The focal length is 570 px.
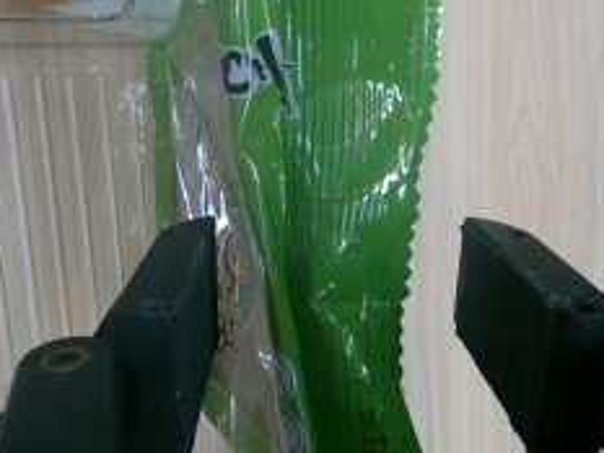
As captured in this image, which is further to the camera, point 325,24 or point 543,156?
point 543,156

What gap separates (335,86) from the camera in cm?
6.6

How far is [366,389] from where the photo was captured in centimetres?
6.8

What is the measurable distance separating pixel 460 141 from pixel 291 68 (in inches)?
8.26

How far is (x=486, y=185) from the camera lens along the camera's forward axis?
0.269 meters

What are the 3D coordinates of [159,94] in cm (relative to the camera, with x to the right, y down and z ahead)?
(-5.0, -4.6, 19.7)

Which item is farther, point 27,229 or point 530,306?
point 27,229

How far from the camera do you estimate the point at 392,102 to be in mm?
66

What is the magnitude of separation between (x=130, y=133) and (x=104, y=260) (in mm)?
48

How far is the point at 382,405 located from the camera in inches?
2.68

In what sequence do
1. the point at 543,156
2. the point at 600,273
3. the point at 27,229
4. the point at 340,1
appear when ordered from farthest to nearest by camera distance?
the point at 600,273 → the point at 543,156 → the point at 27,229 → the point at 340,1

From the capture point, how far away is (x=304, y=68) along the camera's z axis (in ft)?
0.215

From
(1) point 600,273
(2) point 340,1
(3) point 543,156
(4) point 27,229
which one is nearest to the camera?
(2) point 340,1

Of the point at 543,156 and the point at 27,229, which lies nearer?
the point at 27,229

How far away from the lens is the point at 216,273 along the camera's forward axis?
9.3 cm

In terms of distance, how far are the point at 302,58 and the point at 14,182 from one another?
162 mm

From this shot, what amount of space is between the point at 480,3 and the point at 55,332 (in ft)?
0.747

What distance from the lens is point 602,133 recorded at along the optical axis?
29.4 centimetres

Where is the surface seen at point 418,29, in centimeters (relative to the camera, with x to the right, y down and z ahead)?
(1.3, -2.2, 6.4)

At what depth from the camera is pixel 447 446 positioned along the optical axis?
0.279 meters

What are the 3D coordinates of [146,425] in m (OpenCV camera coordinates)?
(-0.020, 0.025, 0.071)
